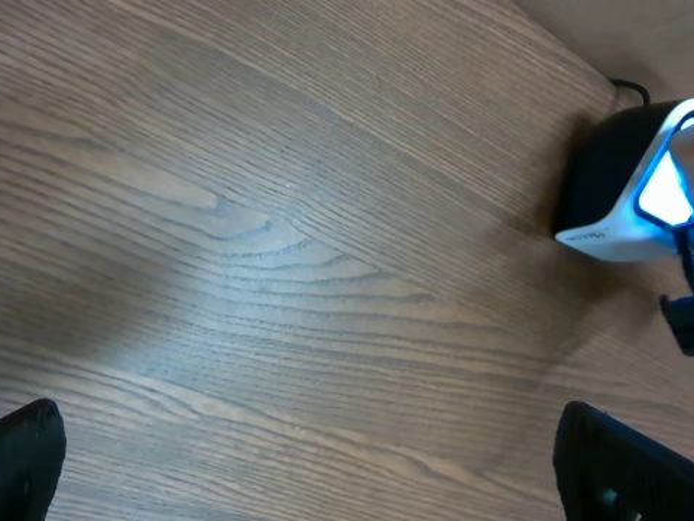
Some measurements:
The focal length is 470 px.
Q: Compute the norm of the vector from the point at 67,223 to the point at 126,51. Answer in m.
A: about 0.109 m
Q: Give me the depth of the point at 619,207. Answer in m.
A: about 0.376 m
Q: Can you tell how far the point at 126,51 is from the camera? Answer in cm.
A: about 26.9 cm
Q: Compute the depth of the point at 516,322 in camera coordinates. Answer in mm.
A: about 419 mm
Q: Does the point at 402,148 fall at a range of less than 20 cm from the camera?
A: no
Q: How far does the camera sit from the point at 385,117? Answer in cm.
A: about 35.2 cm
